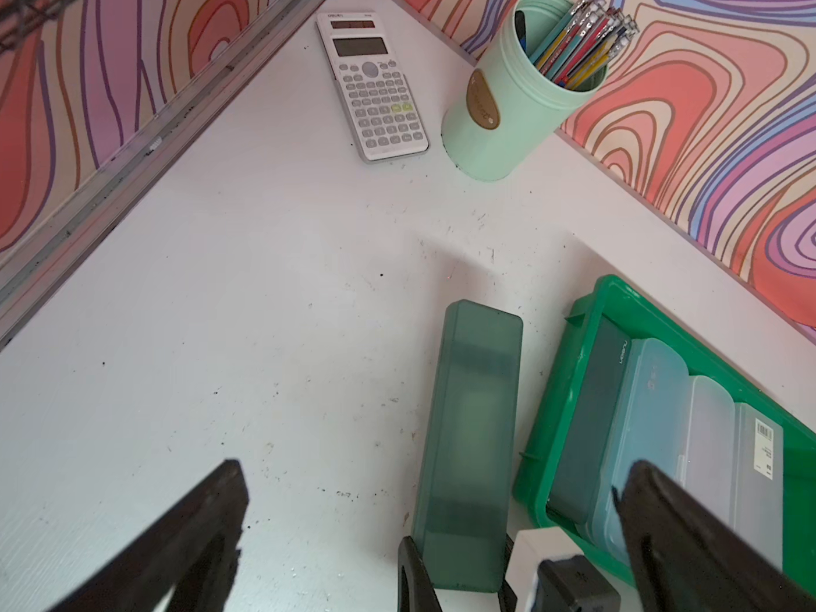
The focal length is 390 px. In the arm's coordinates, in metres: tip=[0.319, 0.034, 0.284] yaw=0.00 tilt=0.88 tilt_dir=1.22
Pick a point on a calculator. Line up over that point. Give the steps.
Calculator: pixel (374, 89)
Going straight down, the gripper lands at: (312, 430)
Error right in the image ≈ 0.032 m
Error up in the image ≈ 0.327 m
Image right, in the arm's axes = (cos(yaw), sin(yaw)) = (cos(0.00), sin(0.00)) = (1.000, 0.000)
Image up, in the arm's axes = (-sin(yaw), cos(yaw)) = (0.000, 1.000)
Move = error right × image right + error up × image up = 0.032 × (1.000, 0.000) + 0.327 × (0.000, 1.000) = (0.032, 0.327) m
Target = tip + move = (0.319, 0.034) + (0.032, 0.327) = (0.351, 0.361) m
Length of the move = √(0.032² + 0.327²) = 0.329 m
Lined up already (within 0.02 m)? 0.329 ≥ 0.02, so no
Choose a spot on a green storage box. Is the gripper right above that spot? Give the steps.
Green storage box: pixel (614, 300)
Going straight down, the gripper lands at: (312, 430)
Error right in the image ≈ 0.311 m
Error up in the image ≈ 0.123 m
Image right, in the arm's axes = (cos(yaw), sin(yaw)) = (cos(0.00), sin(0.00)) = (1.000, 0.000)
Image up, in the arm's axes = (-sin(yaw), cos(yaw)) = (0.000, 1.000)
Move = error right × image right + error up × image up = 0.311 × (1.000, 0.000) + 0.123 × (0.000, 1.000) = (0.311, 0.123) m
Target = tip + move = (0.319, 0.034) + (0.311, 0.123) = (0.630, 0.157) m
Length of the move = √(0.311² + 0.123²) = 0.334 m
Lined up (within 0.02 m)? 0.334 ≥ 0.02, so no
